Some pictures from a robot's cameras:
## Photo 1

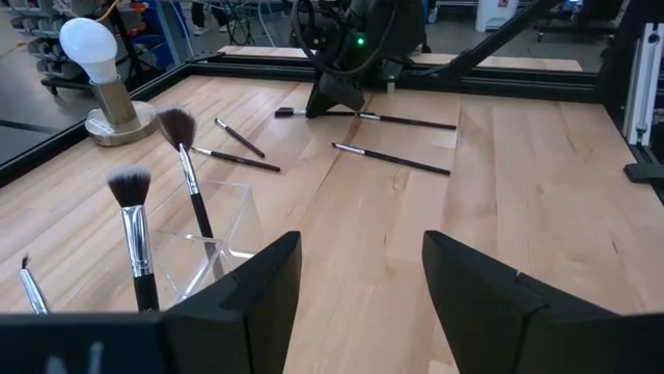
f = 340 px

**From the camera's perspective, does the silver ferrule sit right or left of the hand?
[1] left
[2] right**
[1] left

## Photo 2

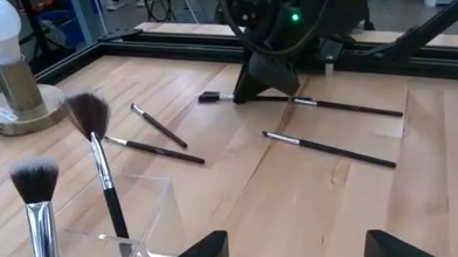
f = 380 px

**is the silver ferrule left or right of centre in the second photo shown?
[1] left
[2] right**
[1] left

